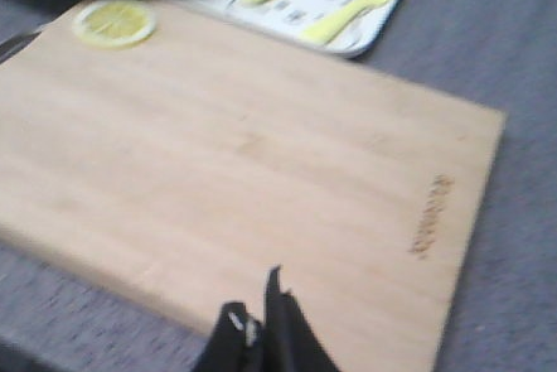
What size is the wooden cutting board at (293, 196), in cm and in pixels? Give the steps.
Real span ≈ 31.7 cm
Edges: (7, 63), (458, 273)
Apparent span = √((458 - 7)² + (273 - 63)²) = 497 px
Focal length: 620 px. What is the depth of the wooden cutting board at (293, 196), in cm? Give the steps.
Distance from the camera = focal length · real span / apparent span = 620 · 31.7 / 497 = 39.5 cm
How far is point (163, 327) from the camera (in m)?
0.31
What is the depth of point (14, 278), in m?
0.32
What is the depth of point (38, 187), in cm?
34.8
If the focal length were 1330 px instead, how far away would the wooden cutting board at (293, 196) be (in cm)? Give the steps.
Distance from the camera = focal length · real span / apparent span = 1330 · 31.7 / 497 = 84.8 cm
